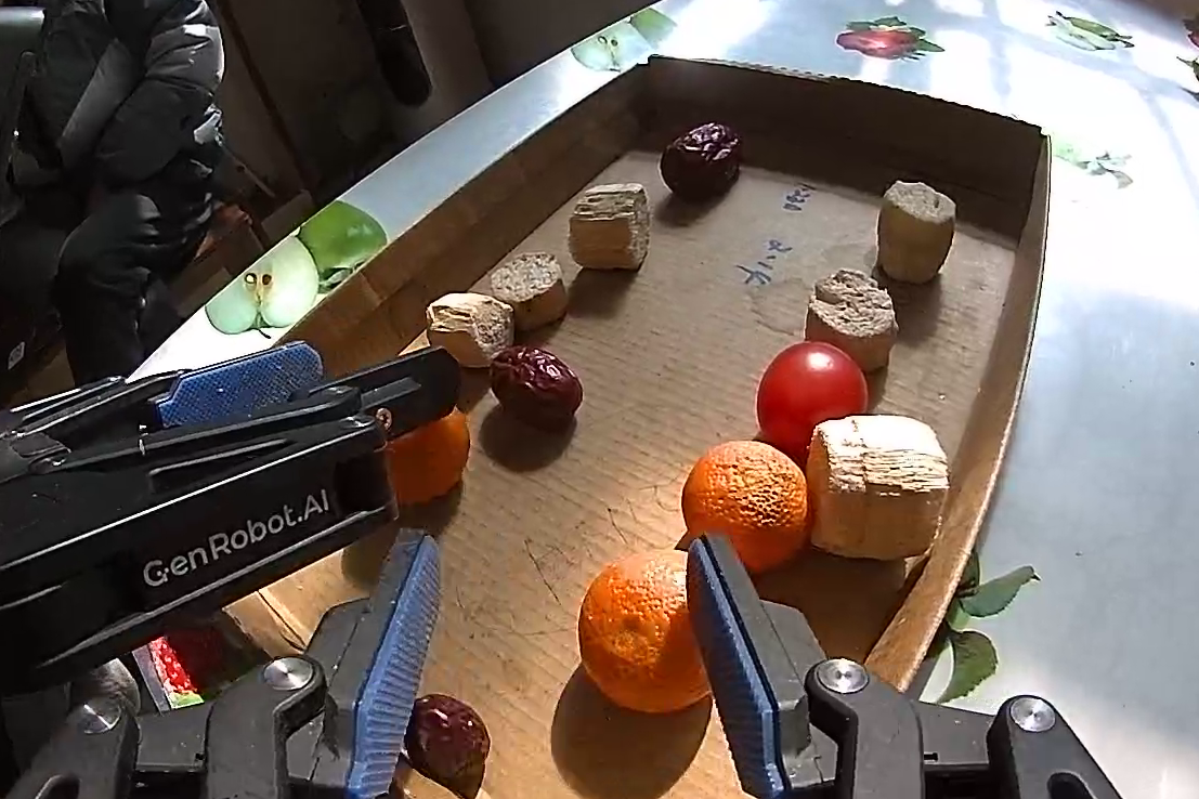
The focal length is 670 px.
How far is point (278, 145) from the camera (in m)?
1.77
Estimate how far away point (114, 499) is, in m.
0.08
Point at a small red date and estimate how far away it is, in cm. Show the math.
Location: (535, 384)
Edge pixels: (491, 363), (577, 407)
Size in the image = sqrt((577 - 491)^2 + (407 - 363)^2) = 97 px
Real size ≈ 3.0 cm
Depth = focal length * real size / size in the image = 670 * 3.0 / 97 = 20.7 cm
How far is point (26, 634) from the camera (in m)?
0.06
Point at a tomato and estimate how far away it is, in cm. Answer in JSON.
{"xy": [812, 384], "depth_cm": 15.7}
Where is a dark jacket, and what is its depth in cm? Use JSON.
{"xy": [132, 57], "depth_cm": 79.7}
